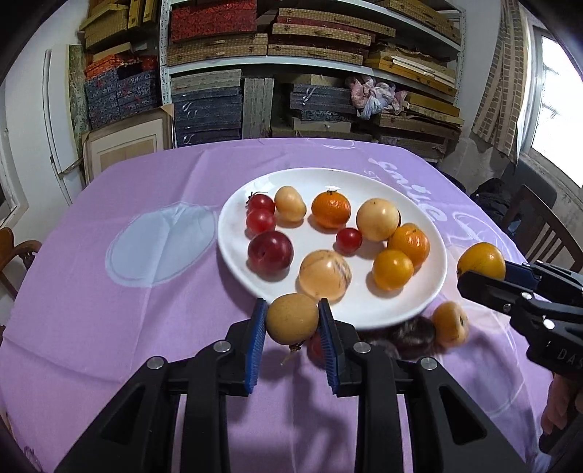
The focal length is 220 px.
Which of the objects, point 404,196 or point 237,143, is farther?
point 237,143

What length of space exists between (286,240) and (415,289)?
0.454ft

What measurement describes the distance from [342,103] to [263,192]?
1.17 m

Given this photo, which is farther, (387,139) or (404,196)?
(387,139)

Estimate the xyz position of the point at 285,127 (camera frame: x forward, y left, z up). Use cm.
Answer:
(120.3, 4.7, 72.0)

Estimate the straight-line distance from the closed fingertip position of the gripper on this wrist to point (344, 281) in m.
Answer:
0.07

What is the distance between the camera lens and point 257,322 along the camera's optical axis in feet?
0.33

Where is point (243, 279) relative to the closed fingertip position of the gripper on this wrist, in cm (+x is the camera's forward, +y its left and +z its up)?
(4.0, 3.8, 1.0)

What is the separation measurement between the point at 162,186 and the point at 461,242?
0.54m

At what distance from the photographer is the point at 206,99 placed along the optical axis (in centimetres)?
96.8

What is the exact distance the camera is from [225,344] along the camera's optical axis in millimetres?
80

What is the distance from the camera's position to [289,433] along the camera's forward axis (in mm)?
119

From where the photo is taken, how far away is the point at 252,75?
3.306 ft

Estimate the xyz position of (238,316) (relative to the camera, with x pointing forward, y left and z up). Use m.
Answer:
(0.189, 0.049, -0.061)

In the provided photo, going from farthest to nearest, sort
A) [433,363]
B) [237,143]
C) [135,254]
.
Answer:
[237,143] → [135,254] → [433,363]

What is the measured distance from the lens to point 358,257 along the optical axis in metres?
0.24

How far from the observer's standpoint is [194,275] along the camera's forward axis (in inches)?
8.57

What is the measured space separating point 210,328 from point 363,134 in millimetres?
1430

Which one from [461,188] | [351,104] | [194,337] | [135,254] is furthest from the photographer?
[461,188]

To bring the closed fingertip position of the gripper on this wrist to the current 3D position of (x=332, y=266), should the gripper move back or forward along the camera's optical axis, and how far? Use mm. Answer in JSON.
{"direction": "forward", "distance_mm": 49}

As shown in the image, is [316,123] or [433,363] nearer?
[433,363]

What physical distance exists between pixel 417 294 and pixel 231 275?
0.19 metres

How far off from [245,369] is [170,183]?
1.310 ft

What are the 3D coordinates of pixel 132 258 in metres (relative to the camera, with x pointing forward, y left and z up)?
(0.227, 0.200, -0.013)

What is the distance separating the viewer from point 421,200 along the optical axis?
37.1cm

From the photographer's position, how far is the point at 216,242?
0.835 feet

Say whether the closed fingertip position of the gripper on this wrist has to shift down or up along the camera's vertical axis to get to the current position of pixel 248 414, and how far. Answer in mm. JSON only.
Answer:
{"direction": "down", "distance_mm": 86}
